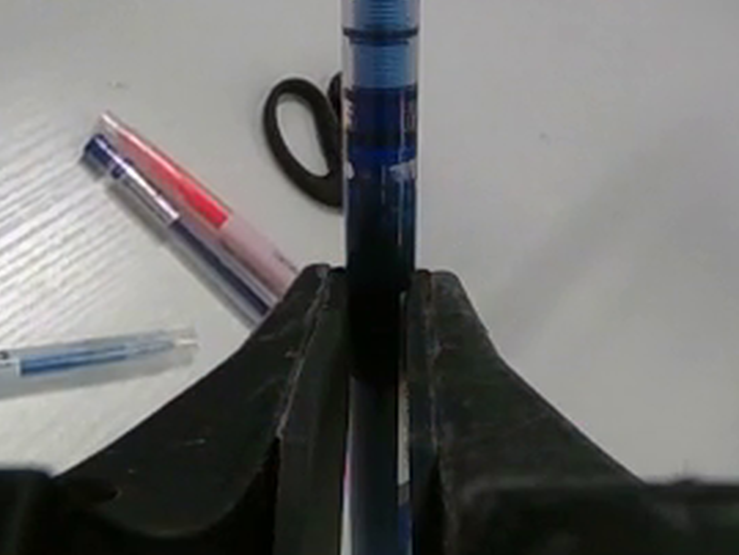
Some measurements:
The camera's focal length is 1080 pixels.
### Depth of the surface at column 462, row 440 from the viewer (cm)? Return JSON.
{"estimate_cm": 8.7}

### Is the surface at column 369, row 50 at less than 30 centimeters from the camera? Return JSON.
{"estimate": true}

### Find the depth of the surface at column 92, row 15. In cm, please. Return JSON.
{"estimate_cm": 36.8}

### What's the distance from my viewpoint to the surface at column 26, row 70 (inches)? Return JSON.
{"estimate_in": 13.7}

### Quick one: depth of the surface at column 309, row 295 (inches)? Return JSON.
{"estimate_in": 5.2}

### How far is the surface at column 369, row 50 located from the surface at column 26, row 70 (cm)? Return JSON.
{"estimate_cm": 24.2}

